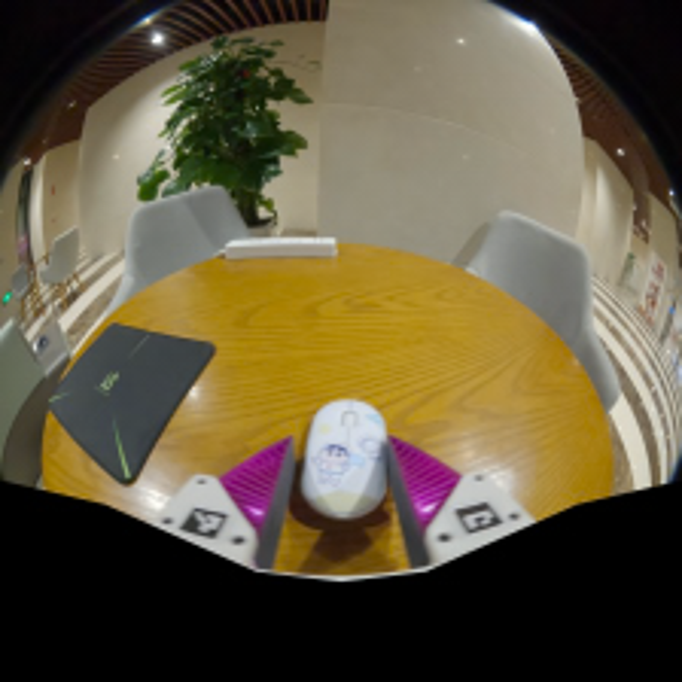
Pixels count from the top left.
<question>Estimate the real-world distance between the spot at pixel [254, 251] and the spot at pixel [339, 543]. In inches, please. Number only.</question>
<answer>20.5</answer>
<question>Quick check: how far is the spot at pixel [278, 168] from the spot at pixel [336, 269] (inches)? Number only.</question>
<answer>39.6</answer>
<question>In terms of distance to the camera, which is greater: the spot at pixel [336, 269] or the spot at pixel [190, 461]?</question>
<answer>spot at pixel [336, 269]</answer>
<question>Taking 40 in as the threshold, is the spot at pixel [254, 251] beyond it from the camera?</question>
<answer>no</answer>
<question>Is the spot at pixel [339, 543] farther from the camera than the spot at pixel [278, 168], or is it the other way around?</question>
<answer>spot at pixel [278, 168]</answer>
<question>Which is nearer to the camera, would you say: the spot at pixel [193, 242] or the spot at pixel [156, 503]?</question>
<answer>spot at pixel [156, 503]</answer>
